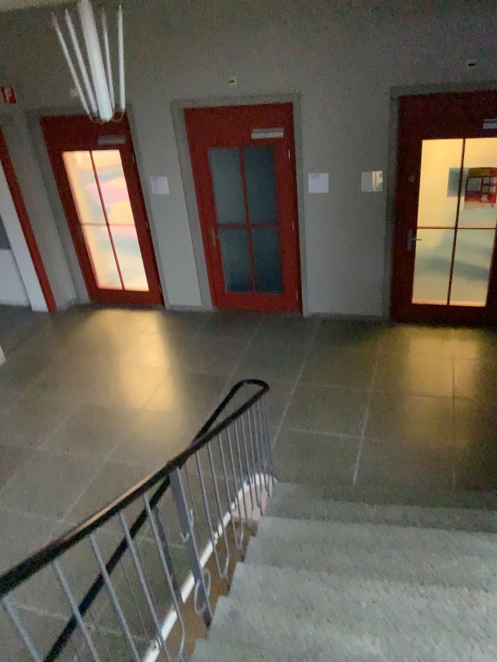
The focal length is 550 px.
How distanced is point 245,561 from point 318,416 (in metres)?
2.18

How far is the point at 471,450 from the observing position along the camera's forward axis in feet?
14.4

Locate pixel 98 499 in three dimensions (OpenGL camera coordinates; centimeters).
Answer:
(-116, -137, -428)

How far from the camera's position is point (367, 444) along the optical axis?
4.57 m

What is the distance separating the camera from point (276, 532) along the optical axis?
3.30m

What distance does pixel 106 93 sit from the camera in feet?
11.8

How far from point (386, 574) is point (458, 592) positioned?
1.14 feet

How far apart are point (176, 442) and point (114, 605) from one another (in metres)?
2.36

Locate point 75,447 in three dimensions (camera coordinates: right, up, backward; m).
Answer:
(-1.54, -1.10, -4.90)

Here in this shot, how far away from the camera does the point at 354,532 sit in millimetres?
3301

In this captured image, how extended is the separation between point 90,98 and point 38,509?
308 cm

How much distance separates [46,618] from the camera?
11.0ft

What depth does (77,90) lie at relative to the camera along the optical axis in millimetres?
3578

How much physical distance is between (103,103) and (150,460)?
2771 millimetres

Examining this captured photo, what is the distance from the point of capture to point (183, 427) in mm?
4875

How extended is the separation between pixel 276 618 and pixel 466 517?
5.68 feet

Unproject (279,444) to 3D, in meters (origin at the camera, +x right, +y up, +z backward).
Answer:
(0.27, -1.03, -4.69)

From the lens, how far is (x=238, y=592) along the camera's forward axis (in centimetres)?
263
